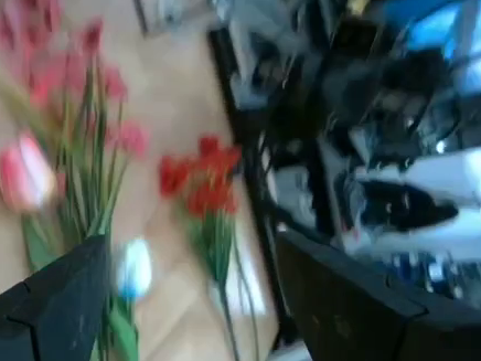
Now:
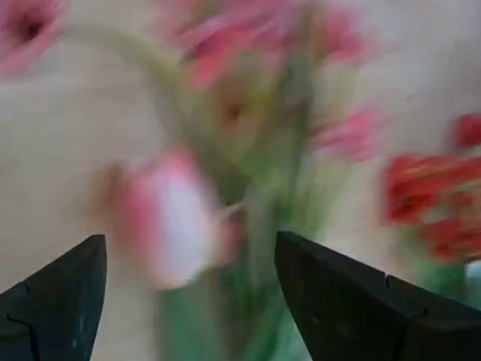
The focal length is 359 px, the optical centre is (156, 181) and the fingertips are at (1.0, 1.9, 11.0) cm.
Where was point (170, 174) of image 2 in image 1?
[27, 146]
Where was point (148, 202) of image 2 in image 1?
[16, 160]
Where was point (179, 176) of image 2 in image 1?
[31, 148]
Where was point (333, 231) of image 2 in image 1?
[124, 192]
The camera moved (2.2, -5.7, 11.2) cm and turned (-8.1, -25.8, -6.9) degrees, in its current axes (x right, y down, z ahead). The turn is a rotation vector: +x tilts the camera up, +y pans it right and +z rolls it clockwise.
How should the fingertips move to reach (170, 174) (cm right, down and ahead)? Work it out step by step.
Match in image 1: (27, 146)
Lens distortion: small
With the camera's turn undone = (27, 146) rotated by (8.1, 25.8, 6.9) degrees = (201, 91)
Disparity in y = 91 - 174 = -83 px
Pixels from centre = 91 - 181 = -90 px
Depth = (focal length · move down - pixels from centre · move ahead) / disparity = (359 · (-5.7) - (-90) · 11.2) / (-83) = (-2046.3 - (-1008)) / (-83) = -1038.3 / (-83) = 12.5 cm
Right of the camera = (x - centre x) · depth / focal length = (170 - 156) · 12.5 / 359 = 0.5 cm
Down from the camera = (y - centre y) · depth / focal length = (174 - 181) · 12.5 / 359 = -0.2 cm
From the fingertips = (right, down, depth) - fingertips = (0.5, -0.2, 12.5) - (1.0, 1.9, 11.0) = (-0.5, -2.1, 1.5) cm
Would the fingertips close on that exact spot? no
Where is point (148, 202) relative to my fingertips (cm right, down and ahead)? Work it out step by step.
Match in image 1: (16, 160)
Lens distortion: small
With the camera's turn undone = (16, 160) rotated by (8.1, 25.8, 6.9) degrees = (189, 104)
Disparity in y = 104 - 202 = -98 px
Pixels from centre = 104 - 181 = -77 px
Depth = (focal length · move down - pixels from centre · move ahead) / disparity = (359 · (-5.7) - (-77) · 11.2) / (-98) = (-2046.3 - (-862.4)) / (-98) = -1183.9 / (-98) = 12.1 cm
Right of the camera = (x - centre x) · depth / focal length = (148 - 156) · 12.1 / 359 = -0.3 cm
Down from the camera = (y - centre y) · depth / focal length = (202 - 181) · 12.1 / 359 = 0.7 cm
From the fingertips = (right, down, depth) - fingertips = (-0.3, 0.7, 12.1) - (1.0, 1.9, 11.0) = (-1.3, -1.2, 1.1) cm
Would the fingertips close on that exact spot? maybe
